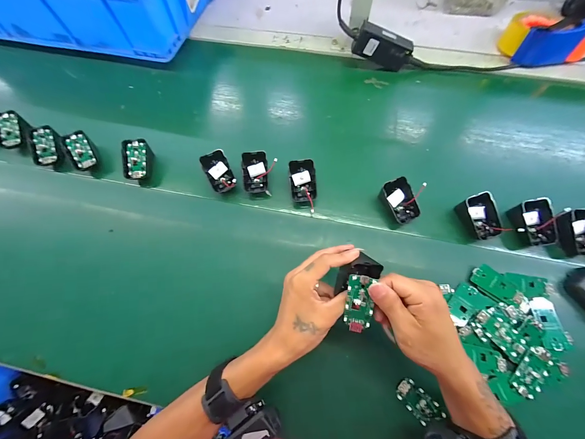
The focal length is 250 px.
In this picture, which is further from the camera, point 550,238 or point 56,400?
point 56,400

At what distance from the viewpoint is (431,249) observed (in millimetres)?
378

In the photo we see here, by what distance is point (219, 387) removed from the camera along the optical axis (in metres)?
0.267

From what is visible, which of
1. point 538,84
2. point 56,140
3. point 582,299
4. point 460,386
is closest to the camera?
point 460,386

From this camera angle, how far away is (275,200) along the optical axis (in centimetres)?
43.6

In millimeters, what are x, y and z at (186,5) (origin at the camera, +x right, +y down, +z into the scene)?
(-243, -488, 563)

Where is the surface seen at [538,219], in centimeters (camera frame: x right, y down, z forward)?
(37.8, 0.0, 37.9)

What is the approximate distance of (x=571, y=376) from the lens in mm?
316

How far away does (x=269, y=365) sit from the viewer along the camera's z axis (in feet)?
0.890

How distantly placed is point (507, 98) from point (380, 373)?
0.657 metres

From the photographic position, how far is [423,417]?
0.309 metres

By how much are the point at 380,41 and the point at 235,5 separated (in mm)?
418

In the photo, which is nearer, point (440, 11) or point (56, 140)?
point (56, 140)

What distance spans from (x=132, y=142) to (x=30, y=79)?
0.494 m

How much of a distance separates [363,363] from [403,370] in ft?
0.167

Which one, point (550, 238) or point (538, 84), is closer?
point (550, 238)

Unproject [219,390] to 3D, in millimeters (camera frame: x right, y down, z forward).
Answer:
(-78, 184, 265)

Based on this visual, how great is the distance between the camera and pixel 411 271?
1.232 feet

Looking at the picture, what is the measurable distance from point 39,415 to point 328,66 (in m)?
0.964

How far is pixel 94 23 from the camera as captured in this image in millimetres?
517

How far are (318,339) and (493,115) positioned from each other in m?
0.677

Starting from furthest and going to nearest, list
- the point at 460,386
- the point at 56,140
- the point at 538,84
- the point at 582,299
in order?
the point at 538,84
the point at 56,140
the point at 582,299
the point at 460,386

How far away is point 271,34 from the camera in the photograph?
585 mm
